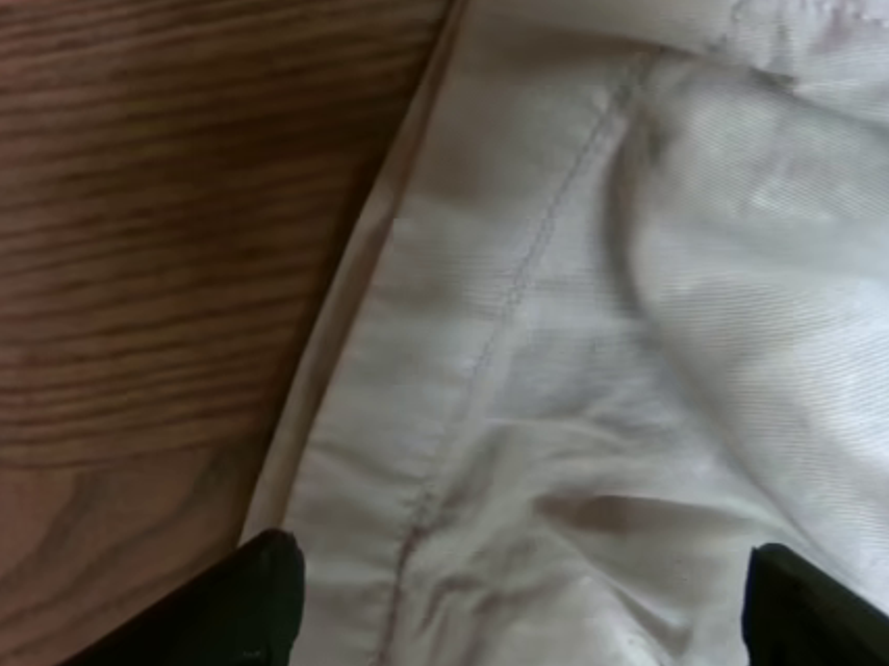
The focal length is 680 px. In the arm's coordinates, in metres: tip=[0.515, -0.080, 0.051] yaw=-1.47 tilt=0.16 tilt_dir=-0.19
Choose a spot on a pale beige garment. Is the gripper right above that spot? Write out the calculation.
Pale beige garment: at (779, 306)
Where the gripper would land: (514, 406)
Offset right in the picture ≈ 0.057 m
Offset up in the picture ≈ 0.023 m
Picture right, in the arm's axes = (cos(yaw), sin(yaw)) = (cos(-1.47), sin(-1.47)) = (0.101, -0.995)
Picture up, in the arm's axes = (-sin(yaw), cos(yaw)) = (0.995, 0.101)
Move = offset right × picture right + offset up × picture up = 0.057 × (0.101, -0.995) + 0.023 × (0.995, 0.101) = (0.029, -0.054) m
New position = tip + move = (0.515, -0.080) + (0.029, -0.054) = (0.544, -0.134) m
Distance to move = √(0.029² + (-0.054)²) = 0.061 m
Lined up (within 0.02 m)? 0.061 ≥ 0.02, so no
